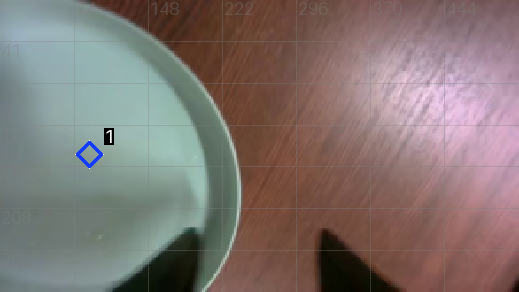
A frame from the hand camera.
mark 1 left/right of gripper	left
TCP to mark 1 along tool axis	68 mm
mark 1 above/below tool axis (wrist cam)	up: 1 mm
